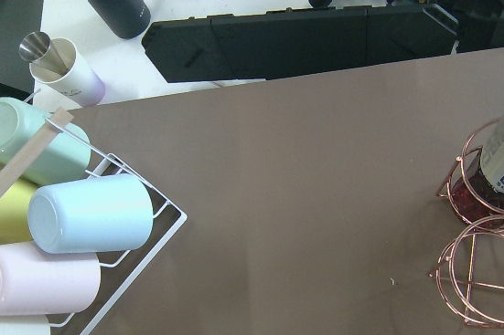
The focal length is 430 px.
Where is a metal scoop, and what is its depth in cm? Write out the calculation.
Position in the image: (37, 49)
Edge pixels: (40, 65), (50, 40)
Size in the image = √((50 - 40)² + (65 - 40)²) = 27 px
Real size ≈ 3.9 cm
Depth = focal length × real size / size in the image = 430 × 3.9 / 27 = 62.1 cm
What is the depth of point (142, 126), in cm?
54.5
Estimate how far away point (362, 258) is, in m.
0.465
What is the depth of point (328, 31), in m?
0.505
